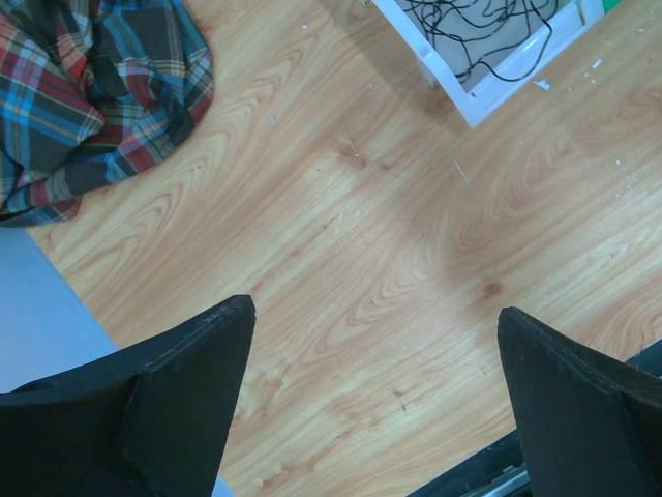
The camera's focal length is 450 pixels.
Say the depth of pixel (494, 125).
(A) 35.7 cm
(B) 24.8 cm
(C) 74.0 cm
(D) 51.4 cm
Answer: (A)
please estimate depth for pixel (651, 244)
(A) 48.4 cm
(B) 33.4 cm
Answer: (B)
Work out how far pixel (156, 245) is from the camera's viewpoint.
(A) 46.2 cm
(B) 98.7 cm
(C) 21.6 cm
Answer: (A)
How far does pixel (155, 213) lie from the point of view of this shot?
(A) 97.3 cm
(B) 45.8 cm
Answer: (B)
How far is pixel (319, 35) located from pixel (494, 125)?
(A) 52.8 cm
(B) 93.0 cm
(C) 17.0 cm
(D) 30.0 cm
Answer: (C)
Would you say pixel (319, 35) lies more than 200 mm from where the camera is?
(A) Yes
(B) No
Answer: (A)
